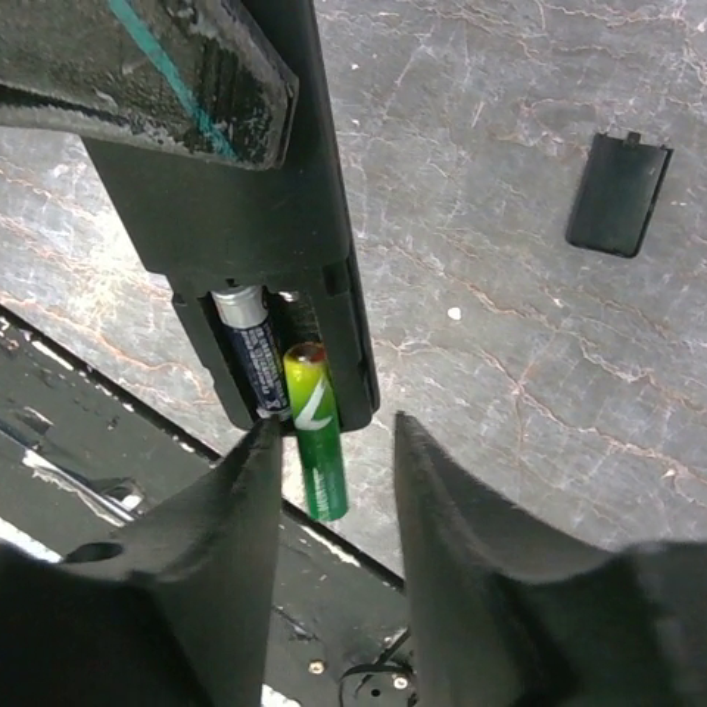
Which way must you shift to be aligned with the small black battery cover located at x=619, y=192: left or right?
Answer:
right
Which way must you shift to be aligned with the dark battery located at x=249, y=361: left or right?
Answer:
left
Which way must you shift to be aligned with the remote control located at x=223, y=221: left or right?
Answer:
left
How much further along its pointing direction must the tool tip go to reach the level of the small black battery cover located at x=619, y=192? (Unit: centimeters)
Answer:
around 18.6 cm
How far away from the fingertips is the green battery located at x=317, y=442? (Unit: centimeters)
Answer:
around 0.8 cm
